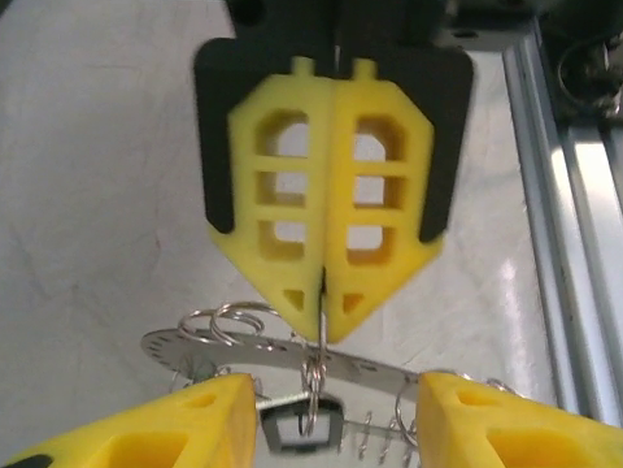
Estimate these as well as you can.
The spot at (303, 438) is how far from the spot at (186, 247), in centimeters?
21.5 cm
Find the distance between the spot at (186, 247) and the camera. (in centimeters)
32.5 cm
What's farther from the viewpoint: the spot at (357, 343) or the spot at (303, 438)?
The spot at (357, 343)
